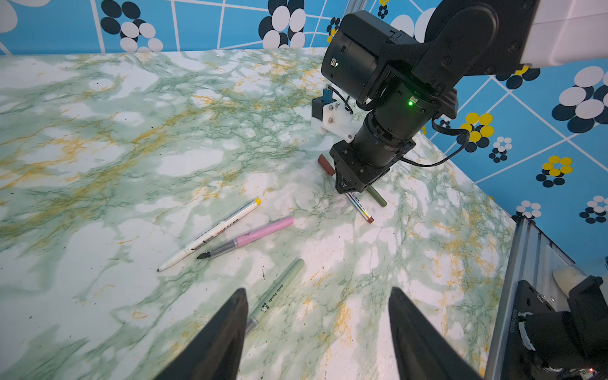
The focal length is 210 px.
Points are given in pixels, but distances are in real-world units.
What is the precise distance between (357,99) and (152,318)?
0.284 m

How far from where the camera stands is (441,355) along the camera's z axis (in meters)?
0.061

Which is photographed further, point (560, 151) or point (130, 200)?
point (560, 151)

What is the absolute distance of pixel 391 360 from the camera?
0.252 meters

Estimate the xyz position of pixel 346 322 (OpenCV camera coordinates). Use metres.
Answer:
(0.039, 0.163, 0.256)

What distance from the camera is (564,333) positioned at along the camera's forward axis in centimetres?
28.7

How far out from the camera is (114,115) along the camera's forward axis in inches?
11.63

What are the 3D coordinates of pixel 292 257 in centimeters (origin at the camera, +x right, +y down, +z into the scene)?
(-2.8, 9.7, 27.8)

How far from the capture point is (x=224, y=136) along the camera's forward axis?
344 millimetres

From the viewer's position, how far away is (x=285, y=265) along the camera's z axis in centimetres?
27.0

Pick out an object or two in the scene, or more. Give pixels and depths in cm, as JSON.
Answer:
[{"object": "uncapped pink pen", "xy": [260, 231], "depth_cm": 27.2}, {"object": "pale grey-green pen", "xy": [279, 288], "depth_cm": 24.5}]

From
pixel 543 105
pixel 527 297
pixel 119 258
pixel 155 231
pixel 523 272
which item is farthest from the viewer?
pixel 543 105

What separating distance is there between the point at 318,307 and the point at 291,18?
645 millimetres

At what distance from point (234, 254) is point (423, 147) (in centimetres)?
51.4

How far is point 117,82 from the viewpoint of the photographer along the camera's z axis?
0.327 meters

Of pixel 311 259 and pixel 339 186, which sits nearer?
pixel 311 259

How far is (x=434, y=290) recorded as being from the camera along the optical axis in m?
0.326

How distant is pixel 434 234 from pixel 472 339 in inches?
5.90
